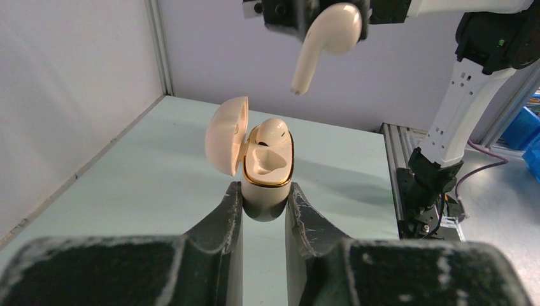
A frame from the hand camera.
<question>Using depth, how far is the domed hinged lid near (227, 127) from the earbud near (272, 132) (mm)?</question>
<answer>19 mm.</answer>
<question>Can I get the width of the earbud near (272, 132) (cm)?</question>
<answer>1.3 cm.</answer>
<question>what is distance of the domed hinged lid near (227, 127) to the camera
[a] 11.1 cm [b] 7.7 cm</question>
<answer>a</answer>
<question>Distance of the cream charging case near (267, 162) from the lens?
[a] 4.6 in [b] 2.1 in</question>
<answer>a</answer>
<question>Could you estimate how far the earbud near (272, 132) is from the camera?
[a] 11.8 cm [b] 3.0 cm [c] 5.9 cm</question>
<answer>a</answer>
